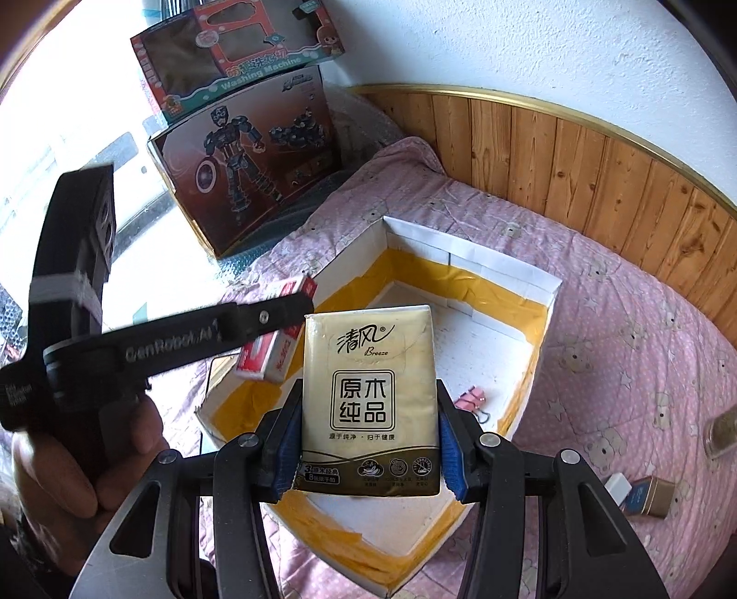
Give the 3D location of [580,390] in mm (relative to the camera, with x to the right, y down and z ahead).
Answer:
(260, 95, 266)

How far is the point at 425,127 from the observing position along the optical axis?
541 millimetres

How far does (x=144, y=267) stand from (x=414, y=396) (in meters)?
0.965

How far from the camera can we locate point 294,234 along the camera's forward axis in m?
0.552

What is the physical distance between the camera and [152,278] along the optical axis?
0.630 m

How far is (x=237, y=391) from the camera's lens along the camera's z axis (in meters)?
0.253

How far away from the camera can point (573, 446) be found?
22.9cm

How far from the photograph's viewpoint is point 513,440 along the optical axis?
0.838 ft

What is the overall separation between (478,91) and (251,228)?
1.909ft

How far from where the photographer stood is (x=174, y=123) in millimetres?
353

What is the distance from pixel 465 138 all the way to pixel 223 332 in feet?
1.977

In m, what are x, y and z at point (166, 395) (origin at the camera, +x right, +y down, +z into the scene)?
(-0.339, 0.139, 0.374)

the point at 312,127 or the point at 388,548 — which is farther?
the point at 312,127

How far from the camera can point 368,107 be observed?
1.822 feet

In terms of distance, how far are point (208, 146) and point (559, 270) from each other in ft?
2.253

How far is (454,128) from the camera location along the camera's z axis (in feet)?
1.605

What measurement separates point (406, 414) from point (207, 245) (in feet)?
2.028

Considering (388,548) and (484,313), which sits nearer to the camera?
(388,548)

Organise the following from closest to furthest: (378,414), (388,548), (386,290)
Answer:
(378,414)
(388,548)
(386,290)

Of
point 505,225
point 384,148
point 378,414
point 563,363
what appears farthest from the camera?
point 384,148

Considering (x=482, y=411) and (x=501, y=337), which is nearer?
(x=482, y=411)

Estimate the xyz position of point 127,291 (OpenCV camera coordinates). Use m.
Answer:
(-0.739, -0.063, 0.636)

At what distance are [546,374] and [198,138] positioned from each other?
2.295ft
